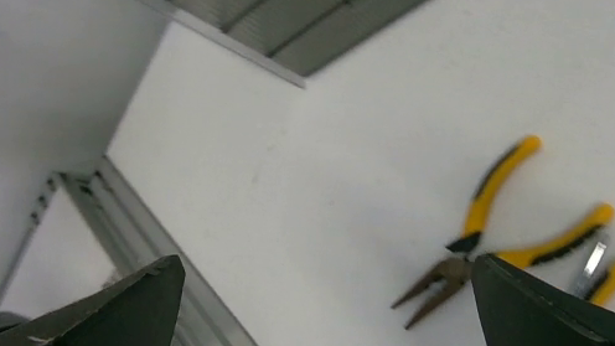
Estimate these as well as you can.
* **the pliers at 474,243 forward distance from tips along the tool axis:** 11.2 centimeters
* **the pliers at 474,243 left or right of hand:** Right
